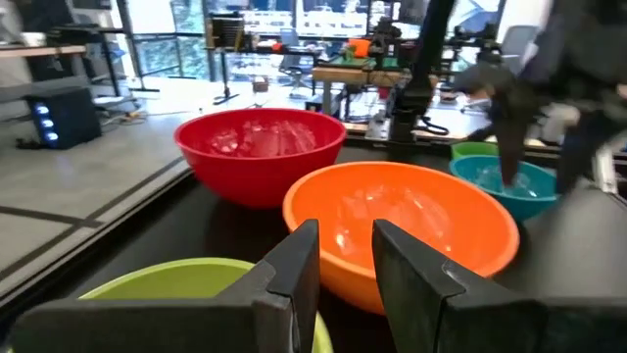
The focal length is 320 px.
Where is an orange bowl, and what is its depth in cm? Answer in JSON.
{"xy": [349, 194], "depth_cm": 40.6}
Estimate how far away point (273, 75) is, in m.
3.90
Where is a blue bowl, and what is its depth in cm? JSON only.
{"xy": [525, 199], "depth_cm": 40.0}
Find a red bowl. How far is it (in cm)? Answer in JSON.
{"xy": [251, 148], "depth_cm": 57.2}
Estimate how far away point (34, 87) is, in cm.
256.2
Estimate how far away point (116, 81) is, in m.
3.62
